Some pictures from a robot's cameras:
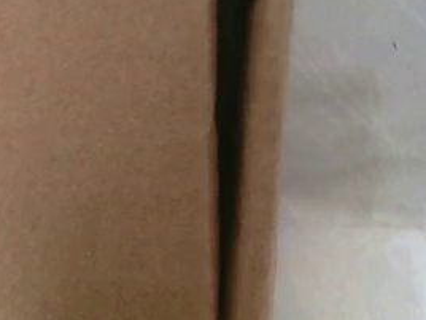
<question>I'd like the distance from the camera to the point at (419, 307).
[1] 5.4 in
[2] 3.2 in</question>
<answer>1</answer>
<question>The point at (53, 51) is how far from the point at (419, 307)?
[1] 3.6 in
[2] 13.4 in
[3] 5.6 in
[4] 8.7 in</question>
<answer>1</answer>
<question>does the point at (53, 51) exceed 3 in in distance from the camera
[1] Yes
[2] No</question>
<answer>1</answer>
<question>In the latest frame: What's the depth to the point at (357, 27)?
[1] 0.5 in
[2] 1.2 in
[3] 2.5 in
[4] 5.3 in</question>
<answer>4</answer>
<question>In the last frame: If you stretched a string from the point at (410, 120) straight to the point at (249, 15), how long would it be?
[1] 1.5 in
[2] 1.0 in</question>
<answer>1</answer>
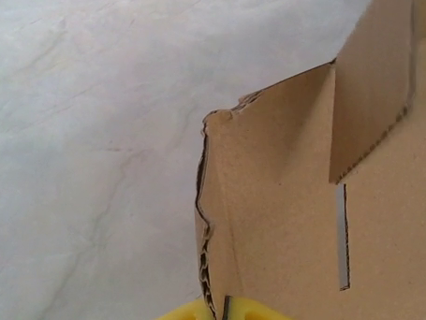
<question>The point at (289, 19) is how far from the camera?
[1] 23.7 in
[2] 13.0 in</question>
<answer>2</answer>
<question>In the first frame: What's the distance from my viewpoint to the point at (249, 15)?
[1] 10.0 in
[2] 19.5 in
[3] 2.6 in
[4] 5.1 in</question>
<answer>4</answer>
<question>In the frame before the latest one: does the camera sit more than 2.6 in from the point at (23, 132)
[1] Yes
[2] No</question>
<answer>1</answer>
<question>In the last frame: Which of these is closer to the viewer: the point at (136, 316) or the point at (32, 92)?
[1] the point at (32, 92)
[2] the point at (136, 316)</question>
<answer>2</answer>
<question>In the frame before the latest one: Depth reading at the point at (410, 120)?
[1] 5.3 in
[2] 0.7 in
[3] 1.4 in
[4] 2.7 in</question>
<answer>1</answer>
